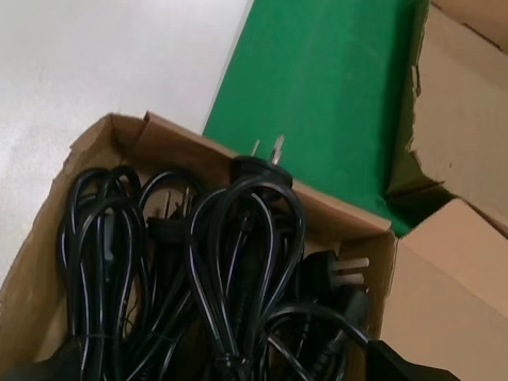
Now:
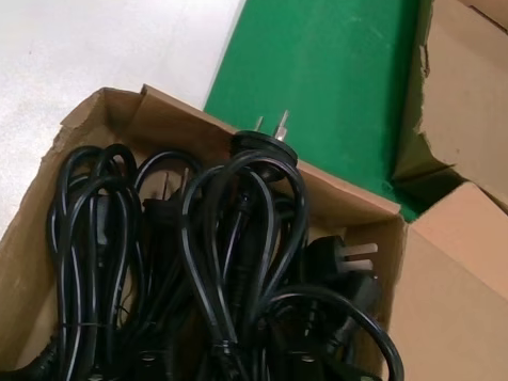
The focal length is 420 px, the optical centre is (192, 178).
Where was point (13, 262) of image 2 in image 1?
[26, 277]
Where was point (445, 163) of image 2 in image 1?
[435, 180]
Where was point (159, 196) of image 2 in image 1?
[162, 214]
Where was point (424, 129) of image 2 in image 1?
[415, 148]
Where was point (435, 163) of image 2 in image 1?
[426, 180]
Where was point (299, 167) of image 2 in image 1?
[295, 188]
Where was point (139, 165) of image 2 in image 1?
[143, 185]
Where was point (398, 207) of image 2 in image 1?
[389, 223]
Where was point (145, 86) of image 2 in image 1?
[148, 113]
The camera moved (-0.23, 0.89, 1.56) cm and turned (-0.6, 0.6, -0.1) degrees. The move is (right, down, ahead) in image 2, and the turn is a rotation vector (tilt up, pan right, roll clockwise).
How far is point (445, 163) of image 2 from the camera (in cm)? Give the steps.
Match in image 1: (435, 180)
Lens distortion: small
Corrected for the turn = (435, 180) rotated by (0.6, -0.6, 0.1) degrees = (429, 176)
Shift in x = 429 - 445 = -16 px
Pixels from centre = 429 - 192 = 237 px
Depth = (focal length * move right - pixels from centre * move ahead) / shift = (420 * (-0.23) - 237 * 1.56) / (-16) = (-96.6 - 369.72) / (-16) = -466.32 / (-16) = 29.1 cm
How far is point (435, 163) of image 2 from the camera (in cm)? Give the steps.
Match in image 1: (426, 180)
Lens distortion: small
Corrected for the turn = (426, 180) rotated by (0.6, -0.6, 0.1) degrees = (420, 176)
Shift in x = 420 - 435 = -15 px
Pixels from centre = 420 - 192 = 228 px
Depth = (focal length * move right - pixels from centre * move ahead) / shift = (420 * (-0.23) - 228 * 1.56) / (-15) = (-96.6 - 355.68) / (-15) = -452.28 / (-15) = 30.2 cm
